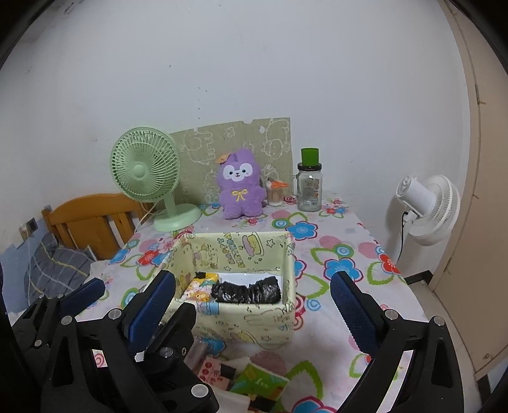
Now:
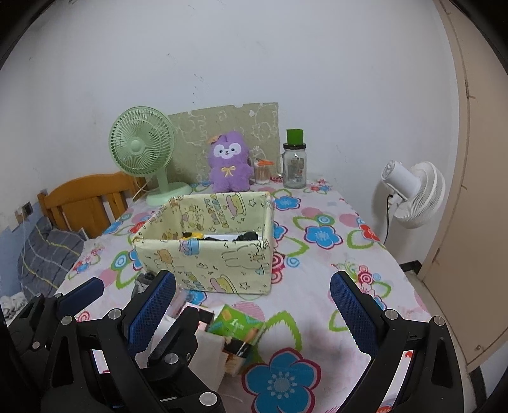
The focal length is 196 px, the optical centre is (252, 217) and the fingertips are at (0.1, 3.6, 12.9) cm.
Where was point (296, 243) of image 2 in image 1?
[316, 282]
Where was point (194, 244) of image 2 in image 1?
[213, 306]
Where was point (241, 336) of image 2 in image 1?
[265, 394]
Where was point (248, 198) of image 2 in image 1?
[266, 239]
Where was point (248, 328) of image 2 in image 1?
[272, 388]
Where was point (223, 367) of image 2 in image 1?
out of view
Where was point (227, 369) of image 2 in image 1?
out of view
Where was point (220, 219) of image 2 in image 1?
[235, 258]
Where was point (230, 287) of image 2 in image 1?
[251, 339]
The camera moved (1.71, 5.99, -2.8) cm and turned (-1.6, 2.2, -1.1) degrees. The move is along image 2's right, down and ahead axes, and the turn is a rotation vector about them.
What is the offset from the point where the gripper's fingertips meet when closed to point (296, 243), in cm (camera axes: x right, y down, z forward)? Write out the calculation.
Match in image 1: (316, 282)
Lens distortion: too large to triangulate
Depth: about 36.5 cm
Right of the camera = (x - centre x) * depth / focal length = (296 - 252) * 36.5 / 196 = 8.2 cm
Down from the camera = (y - centre y) * depth / focal length = (243 - 217) * 36.5 / 196 = 4.8 cm
From the fingertips = (right, down, depth) - fingertips = (8.2, 4.8, 36.5) - (0.1, 3.6, 12.9) = (8.1, 1.2, 23.6) cm
Between the fingers? no
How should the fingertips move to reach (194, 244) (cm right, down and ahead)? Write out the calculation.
Match in image 1: (213, 306)
Lens distortion: too large to triangulate
Depth: about 22.4 cm
Right of the camera: about -6.9 cm
Down from the camera: about 3.2 cm
From the fingertips = (right, down, depth) - fingertips = (-6.9, 3.2, 22.4) - (0.1, 3.6, 12.9) = (-7.0, -0.4, 9.5) cm
Between the fingers? no
